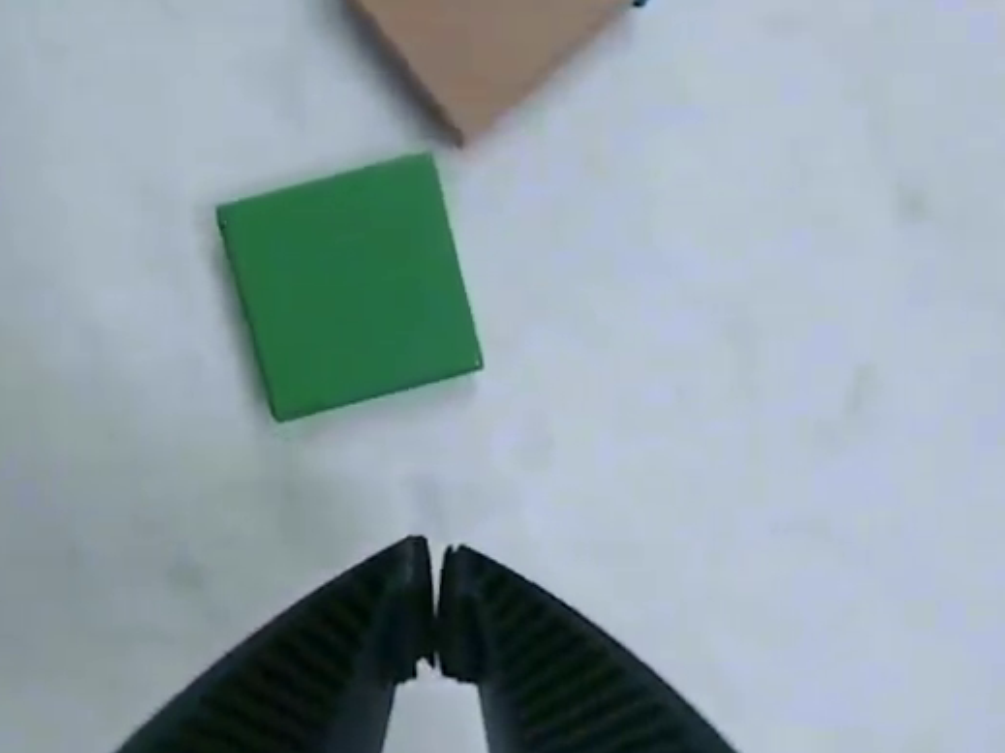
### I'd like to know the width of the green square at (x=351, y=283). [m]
The real-world width of the green square at (x=351, y=283) is close to 0.035 metres.

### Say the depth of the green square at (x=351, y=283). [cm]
The green square at (x=351, y=283) has a depth from the camera of 13.9 centimetres.

